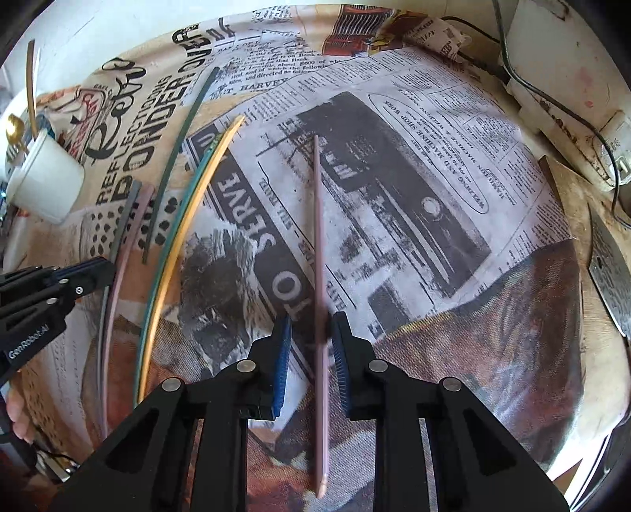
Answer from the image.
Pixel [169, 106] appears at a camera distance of 8 in.
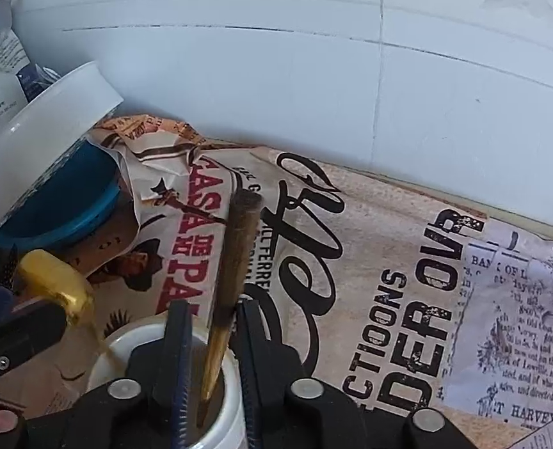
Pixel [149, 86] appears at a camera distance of 14 in.
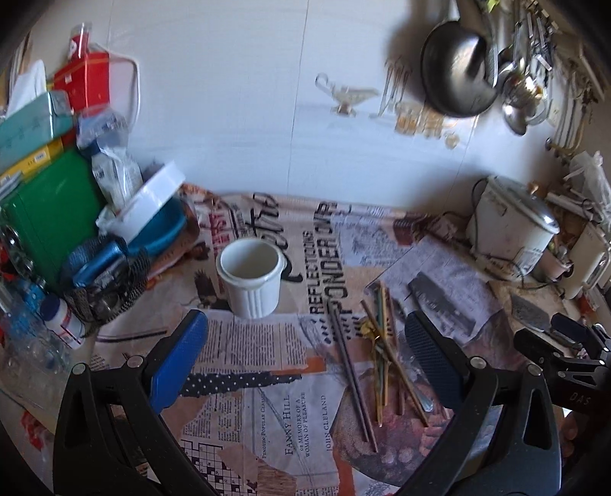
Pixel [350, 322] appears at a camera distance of 14 in.
